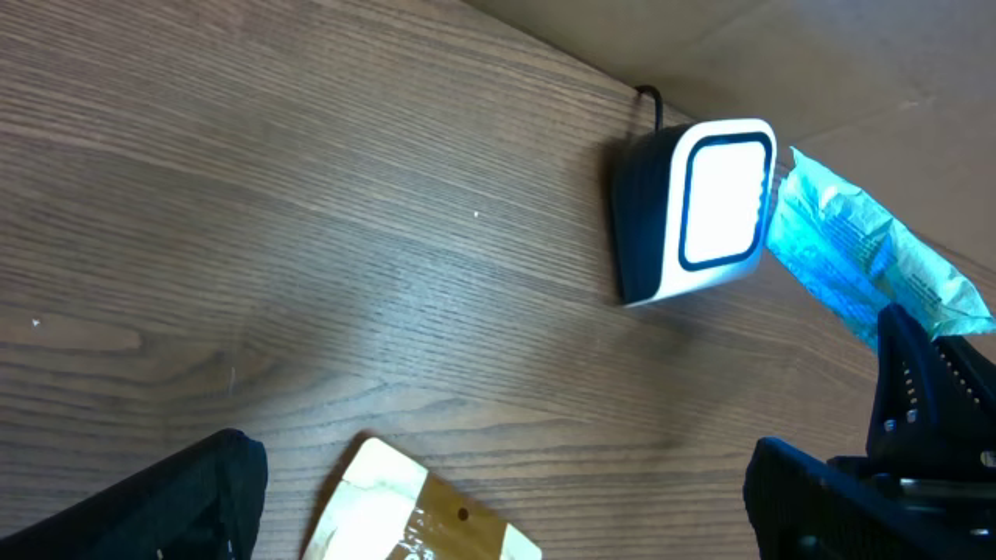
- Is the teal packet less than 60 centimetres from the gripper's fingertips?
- yes
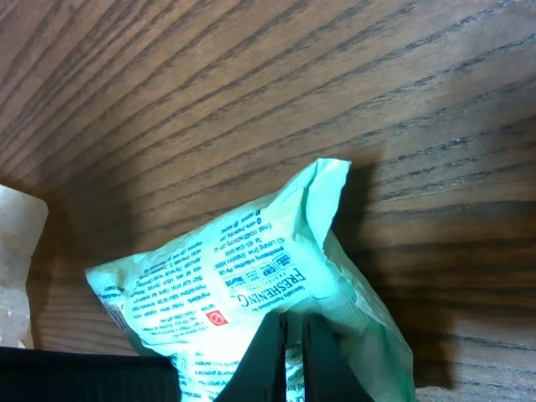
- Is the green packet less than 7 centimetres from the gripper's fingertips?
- yes
